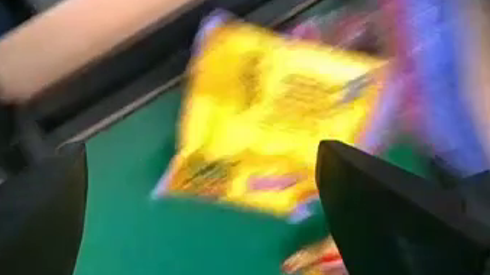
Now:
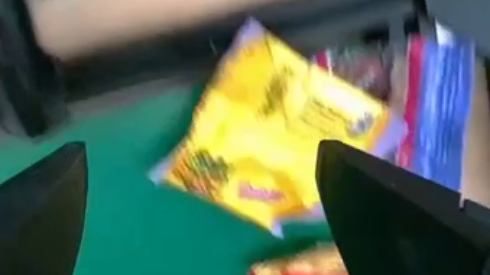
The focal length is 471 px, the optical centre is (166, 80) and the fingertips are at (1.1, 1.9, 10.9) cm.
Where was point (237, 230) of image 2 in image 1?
[261, 223]
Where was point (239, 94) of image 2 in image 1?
[219, 89]
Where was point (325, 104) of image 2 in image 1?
[311, 77]
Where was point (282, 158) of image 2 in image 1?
[280, 143]
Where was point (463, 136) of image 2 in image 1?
[470, 72]
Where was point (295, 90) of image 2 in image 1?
[274, 71]
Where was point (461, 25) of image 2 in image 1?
out of view
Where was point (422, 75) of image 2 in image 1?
[410, 17]
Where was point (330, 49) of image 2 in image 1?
[311, 13]
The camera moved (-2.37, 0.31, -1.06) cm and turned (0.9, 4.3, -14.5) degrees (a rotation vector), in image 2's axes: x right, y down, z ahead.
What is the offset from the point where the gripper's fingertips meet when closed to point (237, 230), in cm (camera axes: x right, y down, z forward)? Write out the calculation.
In image 1: (261, 223)
Lens distortion: small
Corrected for the turn = (261, 223) rotated by (-0.9, -4.3, 14.5) degrees = (186, 244)
Parallax in x = 186 - 237 = -51 px
Pixels from centre = 186 - 166 = 20 px
Depth = (focal length * move right - pixels from centre * move ahead) / parallax = (471 * (-2.37) - 20 * (-1.06)) / (-51) = (-1116.27 - (-21.2)) / (-51) = -1095.07 / (-51) = 21.5 cm
Right of the camera = (x - centre x) * depth / focal length = (237 - 166) * 21.5 / 471 = 3.2 cm
Down from the camera = (y - centre y) * depth / focal length = (230 - 80) * 21.5 / 471 = 6.8 cm
Offset = (right, down, depth) - fingertips = (3.2, 6.8, 21.5) - (1.1, 1.9, 10.9) = (2.1, 4.9, 10.6) cm
Between the fingers? no
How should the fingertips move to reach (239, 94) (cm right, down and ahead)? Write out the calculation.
In image 1: (219, 89)
Lens distortion: small
Corrected for the turn = (219, 89) rotated by (-0.9, -4.3, 14.5) degrees = (179, 105)
Parallax in x = 179 - 239 = -60 px
Pixels from centre = 179 - 166 = 13 px
Depth = (focal length * move right - pixels from centre * move ahead) / parallax = (471 * (-2.37) - 13 * (-1.06)) / (-60) = (-1116.27 - (-13.78)) / (-60) = -1102.49 / (-60) = 18.4 cm
Right of the camera = (x - centre x) * depth / focal length = (239 - 166) * 18.4 / 471 = 2.9 cm
Down from the camera = (y - centre y) * depth / focal length = (94 - 80) * 18.4 / 471 = 0.5 cm
Offset = (right, down, depth) - fingertips = (2.9, 0.5, 18.4) - (1.1, 1.9, 10.9) = (1.8, -1.4, 7.5) cm
Between the fingers? no
